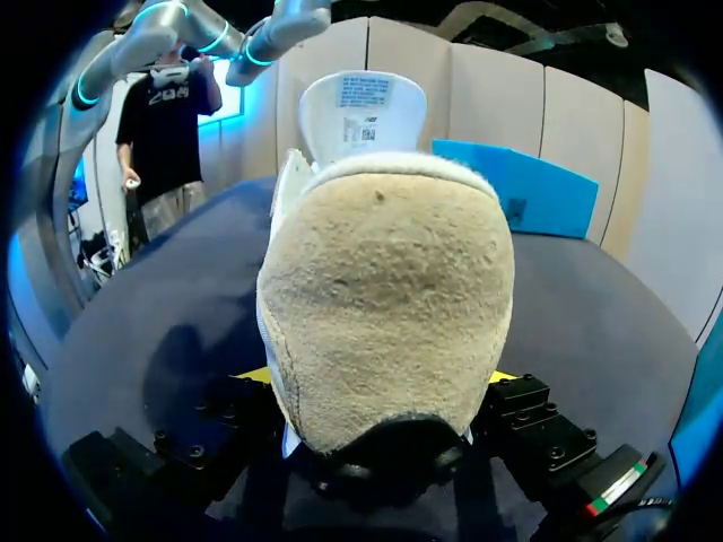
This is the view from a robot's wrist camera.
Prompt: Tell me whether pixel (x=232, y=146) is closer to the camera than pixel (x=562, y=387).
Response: no

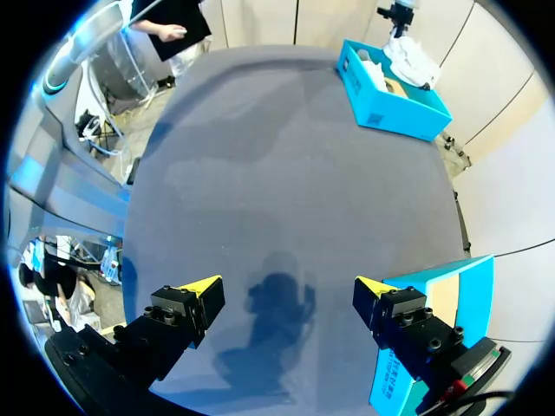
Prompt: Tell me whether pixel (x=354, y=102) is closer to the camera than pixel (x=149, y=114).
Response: yes

